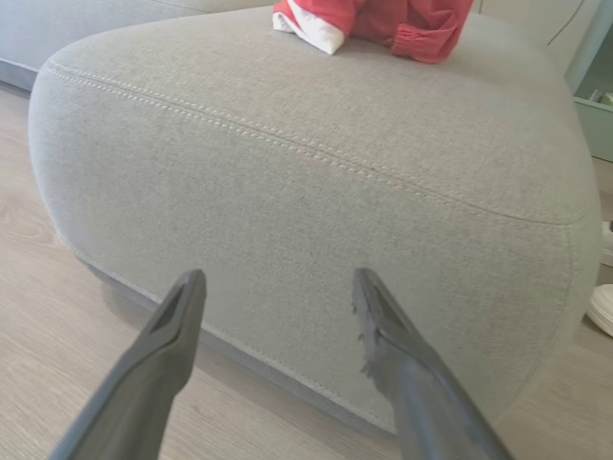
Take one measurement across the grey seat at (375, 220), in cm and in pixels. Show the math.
True span ≈ 53.1 cm
Endpoints: (47, 210), (599, 228)
Span in the image = √((599 - 47)² + (228 - 210)²) = 552 px
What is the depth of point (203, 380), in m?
0.477
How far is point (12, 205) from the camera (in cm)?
71.0
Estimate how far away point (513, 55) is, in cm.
47.0
